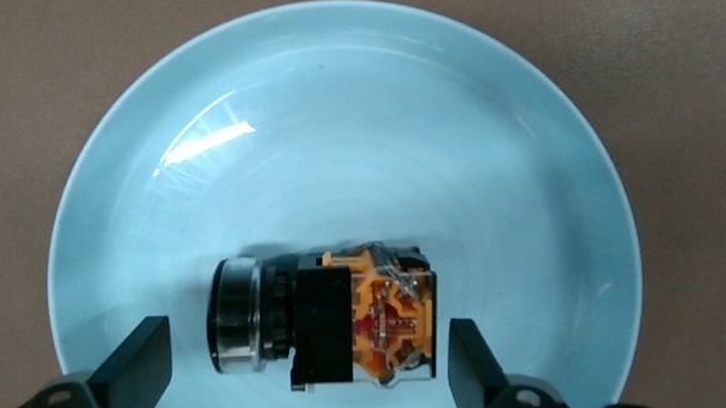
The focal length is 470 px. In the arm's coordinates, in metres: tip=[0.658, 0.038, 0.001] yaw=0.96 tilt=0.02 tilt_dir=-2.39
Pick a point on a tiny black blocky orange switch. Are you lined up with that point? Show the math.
Tiny black blocky orange switch: at (328, 323)
Going straight down, the gripper lands at: (309, 344)
Gap right in the picture: about 0.008 m
Gap up in the picture: about 0.018 m
Picture right, in the arm's axes = (cos(yaw), sin(yaw)) = (cos(0.96), sin(0.96)) = (0.574, 0.819)
Picture up, in the arm's axes = (-sin(yaw), cos(yaw)) = (-0.819, 0.574)
Move = gap right * picture right + gap up * picture up = 0.008 * (0.574, 0.819) + 0.018 * (-0.819, 0.574) = (-0.010, 0.017) m
Goal = tip + move = (0.658, 0.038) + (-0.010, 0.017) = (0.648, 0.055) m
Distance to move = sqrt((-0.010)^2 + 0.017^2) = 0.01972 m
Lined up (within 0.02 m)? 0.01972 < 0.02, so yes
